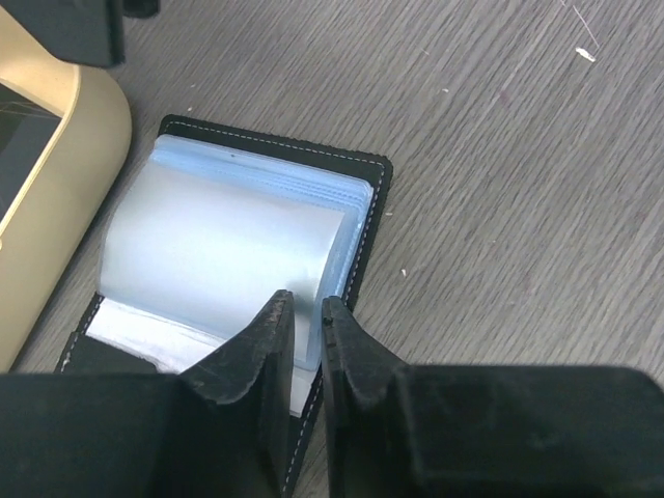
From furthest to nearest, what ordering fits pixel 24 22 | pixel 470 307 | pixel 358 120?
pixel 358 120
pixel 470 307
pixel 24 22

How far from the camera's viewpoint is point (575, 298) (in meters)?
0.16

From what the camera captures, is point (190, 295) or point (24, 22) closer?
point (24, 22)

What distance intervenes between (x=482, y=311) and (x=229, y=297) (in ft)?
0.30

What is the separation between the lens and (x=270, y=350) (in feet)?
0.31

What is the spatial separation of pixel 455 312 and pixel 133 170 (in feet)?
0.49

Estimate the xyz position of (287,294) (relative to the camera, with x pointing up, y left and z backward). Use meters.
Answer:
(-0.015, 0.015, -0.148)

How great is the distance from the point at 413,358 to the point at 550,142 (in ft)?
0.31

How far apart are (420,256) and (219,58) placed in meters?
0.13

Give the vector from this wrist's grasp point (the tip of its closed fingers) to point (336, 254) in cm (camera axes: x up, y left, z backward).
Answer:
(1.7, -1.0, -1.2)

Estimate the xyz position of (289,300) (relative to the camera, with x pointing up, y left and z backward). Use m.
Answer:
(-0.016, 0.013, -0.142)

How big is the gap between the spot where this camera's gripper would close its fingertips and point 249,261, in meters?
0.03

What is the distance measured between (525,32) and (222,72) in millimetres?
129

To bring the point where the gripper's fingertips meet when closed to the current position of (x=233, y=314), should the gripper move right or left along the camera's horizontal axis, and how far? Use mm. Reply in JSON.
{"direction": "left", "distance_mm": 27}

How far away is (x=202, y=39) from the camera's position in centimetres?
20.6

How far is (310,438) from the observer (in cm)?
15.9

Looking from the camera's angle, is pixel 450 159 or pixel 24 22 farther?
pixel 450 159

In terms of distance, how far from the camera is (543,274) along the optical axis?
161 mm

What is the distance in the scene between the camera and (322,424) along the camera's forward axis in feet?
0.53

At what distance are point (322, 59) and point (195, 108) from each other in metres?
0.06

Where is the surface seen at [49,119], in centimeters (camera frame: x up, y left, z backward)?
(5.8, 12.7, -19.5)

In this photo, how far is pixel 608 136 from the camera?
0.554 ft

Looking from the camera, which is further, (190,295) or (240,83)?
(240,83)

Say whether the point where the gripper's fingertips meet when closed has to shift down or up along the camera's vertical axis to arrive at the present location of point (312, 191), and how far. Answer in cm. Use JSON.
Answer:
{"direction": "up", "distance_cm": 4.1}

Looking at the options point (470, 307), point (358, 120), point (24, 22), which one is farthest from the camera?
point (358, 120)

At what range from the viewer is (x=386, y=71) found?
18.8 cm

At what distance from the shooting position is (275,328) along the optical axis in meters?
0.11
